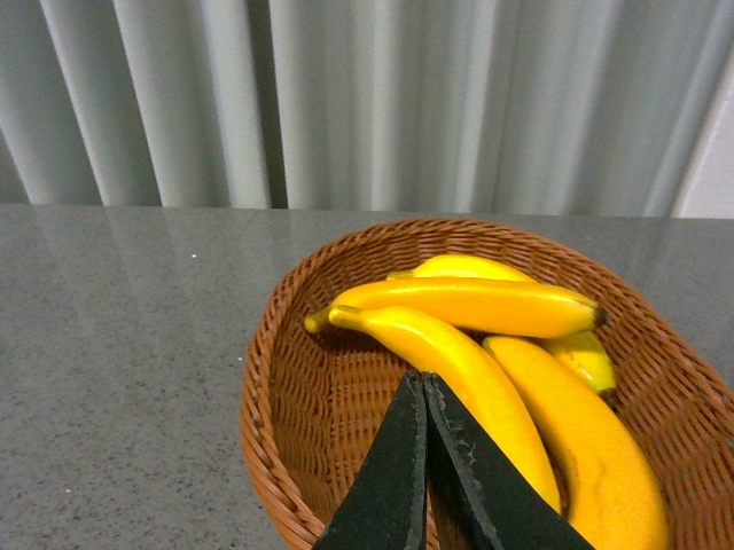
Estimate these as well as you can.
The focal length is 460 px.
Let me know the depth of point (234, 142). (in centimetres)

About 58.6 centimetres from the camera.

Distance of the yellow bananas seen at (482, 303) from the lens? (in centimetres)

31.2 centimetres, roughly.

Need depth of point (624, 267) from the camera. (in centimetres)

Maybe 48.5 centimetres.

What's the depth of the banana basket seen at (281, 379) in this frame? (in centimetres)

26.2 centimetres or so.

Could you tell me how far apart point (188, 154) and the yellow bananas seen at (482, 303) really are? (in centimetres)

That's roughly 47.1 centimetres.

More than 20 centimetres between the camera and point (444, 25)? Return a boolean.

true

